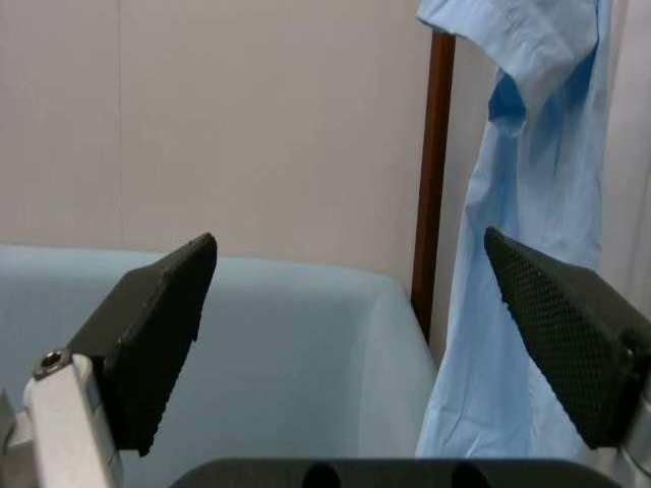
Range to the spot at [57, 334]?
0.693 meters
Where along the depth axis is the spot at [451, 211], counting from the camera?
0.688 meters
What's the z-distance of the spot at [224, 446] from the camera?
0.698 meters
The spot at [57, 334] and the spot at [212, 449]: distance?
0.373 meters
Does the spot at [164, 246] lie beyond 1 meter of the camera? Yes or no?
no
Tell me the distance from the viewpoint to the spot at [103, 287].
0.694 meters
